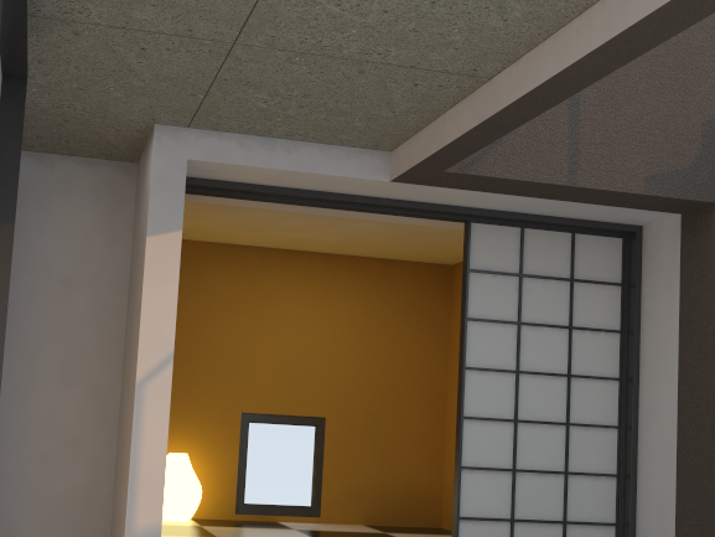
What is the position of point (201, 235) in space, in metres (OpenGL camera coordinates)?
(-1.14, 0.24, -7.95)

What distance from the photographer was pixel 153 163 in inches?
196

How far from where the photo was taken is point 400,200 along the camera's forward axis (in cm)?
570

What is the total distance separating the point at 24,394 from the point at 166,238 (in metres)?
1.24

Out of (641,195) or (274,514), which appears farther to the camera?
(274,514)

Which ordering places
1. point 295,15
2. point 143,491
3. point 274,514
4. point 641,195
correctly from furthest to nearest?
point 274,514, point 641,195, point 143,491, point 295,15

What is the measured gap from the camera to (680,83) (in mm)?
5475

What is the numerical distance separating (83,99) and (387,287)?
425 cm

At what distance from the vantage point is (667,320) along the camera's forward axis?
577 cm

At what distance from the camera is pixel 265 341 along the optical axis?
8257 mm

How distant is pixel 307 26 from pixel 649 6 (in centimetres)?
115

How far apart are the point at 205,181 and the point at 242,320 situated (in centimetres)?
292

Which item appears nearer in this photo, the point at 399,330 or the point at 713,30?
the point at 713,30

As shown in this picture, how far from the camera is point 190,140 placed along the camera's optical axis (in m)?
5.05

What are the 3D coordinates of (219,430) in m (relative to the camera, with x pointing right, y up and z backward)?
(-1.02, -1.21, -8.06)

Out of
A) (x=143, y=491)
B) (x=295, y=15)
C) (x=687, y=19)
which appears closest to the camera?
(x=687, y=19)

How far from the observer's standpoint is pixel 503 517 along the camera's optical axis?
576 cm

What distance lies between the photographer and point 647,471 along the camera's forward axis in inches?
228

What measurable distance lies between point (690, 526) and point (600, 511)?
2.03 feet

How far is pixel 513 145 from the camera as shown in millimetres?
5173

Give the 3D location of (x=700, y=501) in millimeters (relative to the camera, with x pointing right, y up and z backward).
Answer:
(1645, -1121, -5331)

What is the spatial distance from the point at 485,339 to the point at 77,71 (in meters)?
2.64
